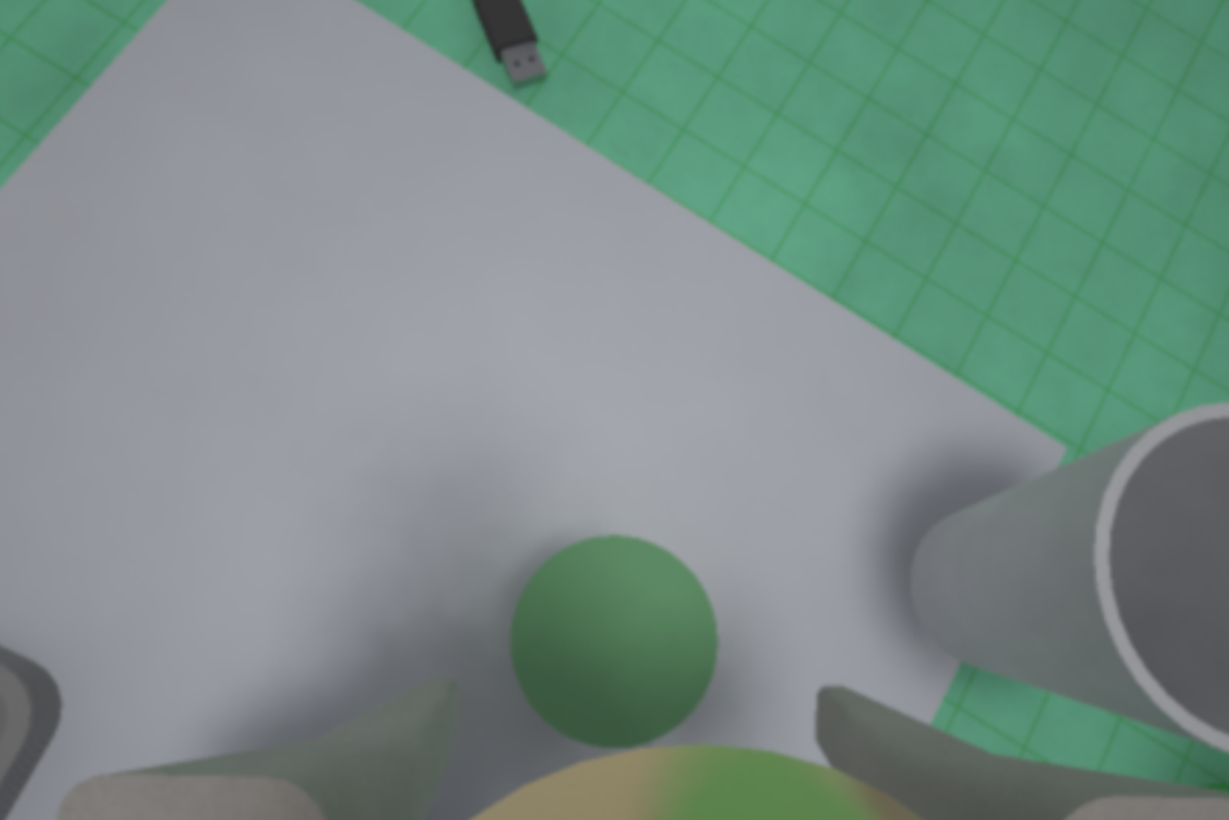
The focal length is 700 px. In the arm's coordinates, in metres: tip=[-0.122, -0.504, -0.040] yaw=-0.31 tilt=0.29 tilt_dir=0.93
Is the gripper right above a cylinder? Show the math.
Cylinder: pixel (613, 641)
Going straight down, the gripper lands at: (608, 685)
Offset right in the picture ≈ 0.000 m
Offset up in the picture ≈ 0.012 m
Picture right, in the arm's axes = (cos(yaw), sin(yaw)) = (cos(-0.31), sin(-0.31)) = (0.952, -0.305)
Picture up, in the arm's axes = (-sin(yaw), cos(yaw)) = (0.305, 0.952)
Move = offset right * picture right + offset up * picture up = 0.000 * (0.952, -0.305) + 0.012 * (0.305, 0.952) = (0.004, 0.011) m
Goal = tip + move = (-0.122, -0.504) + (0.004, 0.011) = (-0.118, -0.493) m
Length of the move = sqrt(0.004^2 + 0.011^2) = 0.012 m
Lined up (within 0.02 m)? 0.012 < 0.02, so yes
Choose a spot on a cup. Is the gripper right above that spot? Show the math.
Cup: pixel (1202, 583)
Going straight down, the gripper lands at: (608, 685)
Offset right in the picture ≈ 0.153 m
Offset up in the picture ≈ 0.029 m
Picture right, in the arm's axes = (cos(yaw), sin(yaw)) = (cos(-0.31), sin(-0.31)) = (0.952, -0.305)
Picture up, in the arm's axes = (-sin(yaw), cos(yaw)) = (0.305, 0.952)
Move = offset right * picture right + offset up * picture up = 0.153 * (0.952, -0.305) + 0.029 * (0.305, 0.952) = (0.155, -0.019) m
Goal = tip + move = (-0.122, -0.504) + (0.155, -0.019) = (0.033, -0.523) m
Length of the move = sqrt(0.155^2 + (-0.019)^2) = 0.156 m
Lined up (within 0.02 m)? 0.156 >= 0.02, so no
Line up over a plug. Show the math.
Plug: pixel (507, 29)
Going straight down, the gripper lands at: (608, 685)
Offset right in the picture ≈ -0.034 m
Offset up in the picture ≈ 0.207 m
Picture right, in the arm's axes = (cos(yaw), sin(yaw)) = (cos(-0.31), sin(-0.31)) = (0.952, -0.305)
Picture up, in the arm's axes = (-sin(yaw), cos(yaw)) = (0.305, 0.952)
Move = offset right * picture right + offset up * picture up = -0.034 * (0.952, -0.305) + 0.207 * (0.305, 0.952) = (0.031, 0.207) m
Goal = tip + move = (-0.122, -0.504) + (0.031, 0.207) = (-0.091, -0.297) m
Length of the move = sqrt(0.031^2 + 0.207^2) = 0.209 m
Lined up already (within 0.02 m)? 0.209 >= 0.02, so no
